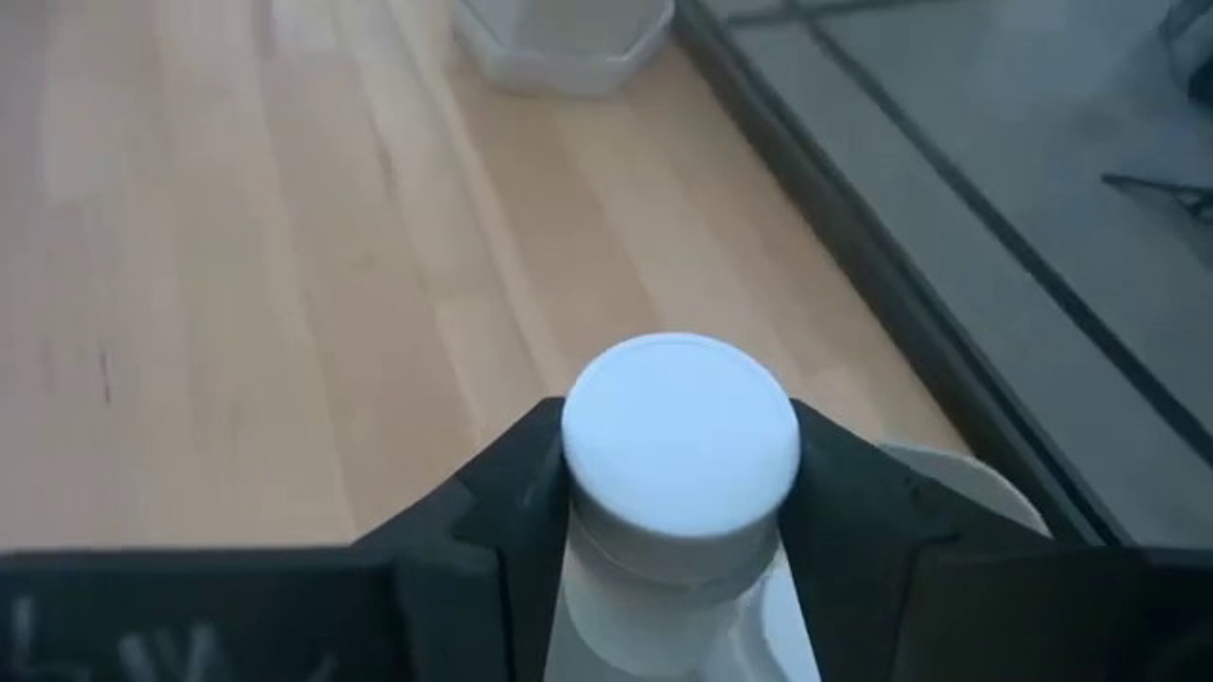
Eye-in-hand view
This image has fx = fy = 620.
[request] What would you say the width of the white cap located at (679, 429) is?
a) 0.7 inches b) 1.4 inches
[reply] b)
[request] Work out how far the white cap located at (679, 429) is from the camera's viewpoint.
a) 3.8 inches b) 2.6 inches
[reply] a)
